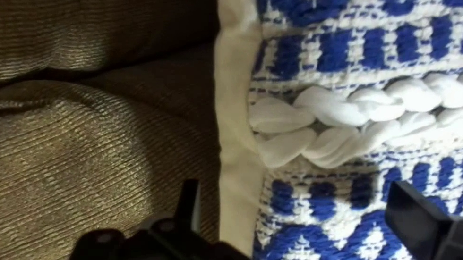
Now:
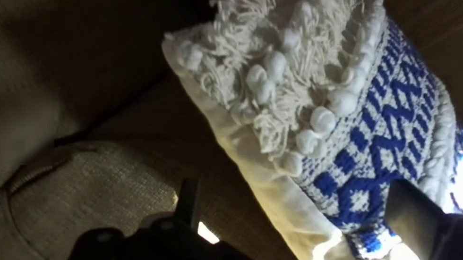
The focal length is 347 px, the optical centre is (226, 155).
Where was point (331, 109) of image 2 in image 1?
moved
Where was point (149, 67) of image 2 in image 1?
[204, 20]
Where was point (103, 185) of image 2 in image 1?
[81, 155]
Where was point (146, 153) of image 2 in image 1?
[155, 131]
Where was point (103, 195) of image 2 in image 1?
[75, 168]
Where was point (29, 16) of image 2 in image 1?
out of view
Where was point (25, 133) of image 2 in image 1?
[4, 47]
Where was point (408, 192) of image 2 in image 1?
on the gripper
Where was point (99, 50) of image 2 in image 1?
out of view
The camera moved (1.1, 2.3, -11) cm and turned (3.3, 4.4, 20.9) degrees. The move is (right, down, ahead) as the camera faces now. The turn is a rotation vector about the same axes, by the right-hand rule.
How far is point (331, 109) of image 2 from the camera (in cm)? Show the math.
Same point in image 1: it moved, so can't triangulate
Depth by eye: about 24.3 cm
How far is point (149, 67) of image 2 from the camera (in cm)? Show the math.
Same point in image 1: (204, 20)
Lens distortion: small
Without the rotation = (204, 20) rotated by (-3.3, -4.4, -20.9) degrees = (135, 62)
Shift in x = 135 - 149 = -14 px
Pixels from centre = 135 - 226 = -91 px
Depth = (focal length * move right - pixels from centre * move ahead) / shift = (347 * 1.1 - (-91) * (-11)) / (-14) = (381.7 - 1001) / (-14) = -619.3 / (-14) = 44.2 cm
